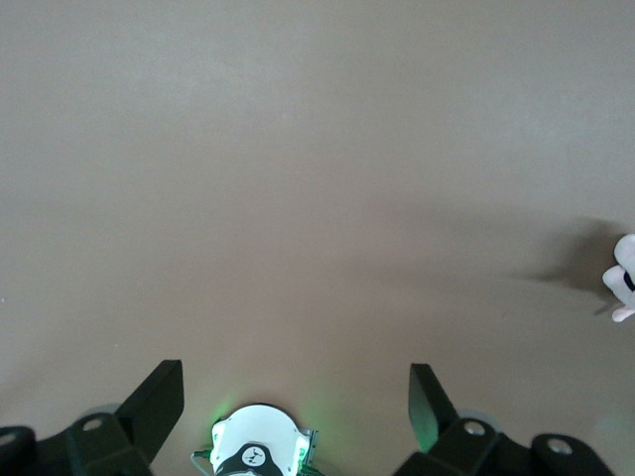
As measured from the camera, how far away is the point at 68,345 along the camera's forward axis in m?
0.692

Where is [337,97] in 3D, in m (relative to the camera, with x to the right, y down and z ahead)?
(0.025, -0.209, 0.554)

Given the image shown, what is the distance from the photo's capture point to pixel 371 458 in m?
0.726

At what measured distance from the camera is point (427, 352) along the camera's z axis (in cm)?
65.7

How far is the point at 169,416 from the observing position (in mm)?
139

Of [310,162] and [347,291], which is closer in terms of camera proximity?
[310,162]

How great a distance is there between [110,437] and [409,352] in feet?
2.002

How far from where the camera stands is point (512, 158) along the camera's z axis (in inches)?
22.23

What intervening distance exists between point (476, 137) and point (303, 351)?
444 millimetres

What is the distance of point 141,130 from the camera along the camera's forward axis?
58.1 centimetres

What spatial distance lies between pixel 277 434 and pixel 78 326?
405mm

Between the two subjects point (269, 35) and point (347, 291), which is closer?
point (269, 35)

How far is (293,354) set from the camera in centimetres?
67.3

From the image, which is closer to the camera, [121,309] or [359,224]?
[359,224]

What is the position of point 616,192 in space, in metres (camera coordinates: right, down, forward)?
(0.443, -0.074, 0.570)

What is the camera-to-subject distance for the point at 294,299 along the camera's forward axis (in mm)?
644

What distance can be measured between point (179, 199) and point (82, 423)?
1.764 feet
